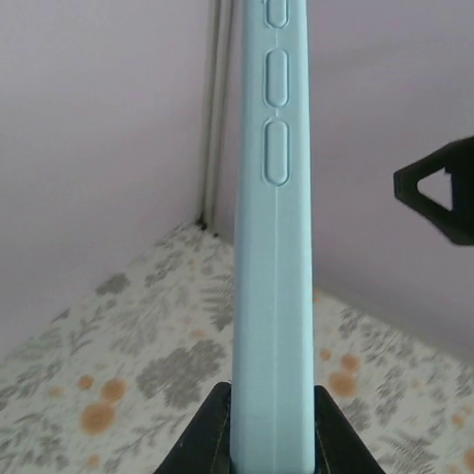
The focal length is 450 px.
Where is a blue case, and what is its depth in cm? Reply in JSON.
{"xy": [272, 392], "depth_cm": 6.3}
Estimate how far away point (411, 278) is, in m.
0.734
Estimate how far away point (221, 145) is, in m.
0.785
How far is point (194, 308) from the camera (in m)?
0.698
